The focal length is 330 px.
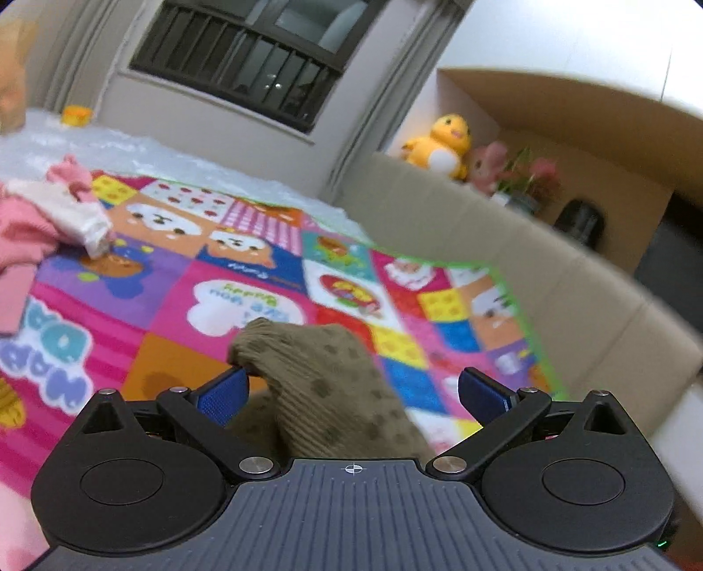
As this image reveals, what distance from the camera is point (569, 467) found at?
51mm

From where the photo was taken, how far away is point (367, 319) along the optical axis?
0.564m

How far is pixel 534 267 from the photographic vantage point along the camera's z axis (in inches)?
26.68

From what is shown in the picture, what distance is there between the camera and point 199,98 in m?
1.681

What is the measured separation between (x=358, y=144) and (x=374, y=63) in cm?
64.0

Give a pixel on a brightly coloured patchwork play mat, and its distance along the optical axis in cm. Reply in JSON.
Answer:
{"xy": [246, 272], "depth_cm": 49.8}

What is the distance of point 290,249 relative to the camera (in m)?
0.690

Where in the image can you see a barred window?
[246,57]

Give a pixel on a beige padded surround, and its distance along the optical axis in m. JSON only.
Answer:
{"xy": [505, 246], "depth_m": 0.759}

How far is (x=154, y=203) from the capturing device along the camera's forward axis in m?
0.544

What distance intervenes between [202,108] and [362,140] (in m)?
1.109

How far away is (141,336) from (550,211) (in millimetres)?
1395

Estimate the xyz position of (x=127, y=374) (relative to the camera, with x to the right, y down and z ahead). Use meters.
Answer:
(-0.193, 0.072, 0.226)

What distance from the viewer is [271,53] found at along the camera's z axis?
1784mm

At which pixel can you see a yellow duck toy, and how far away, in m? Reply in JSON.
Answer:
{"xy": [440, 147], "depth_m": 1.358}

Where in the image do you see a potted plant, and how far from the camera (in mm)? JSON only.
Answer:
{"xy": [532, 180], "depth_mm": 899}

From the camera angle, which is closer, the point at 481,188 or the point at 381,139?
the point at 481,188

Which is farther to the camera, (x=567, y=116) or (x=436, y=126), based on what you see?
(x=436, y=126)

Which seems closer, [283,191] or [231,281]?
[231,281]

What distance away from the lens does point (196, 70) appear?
1648mm

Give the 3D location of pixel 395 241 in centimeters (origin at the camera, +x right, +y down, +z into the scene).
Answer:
(14.6, -16.7, 111.7)
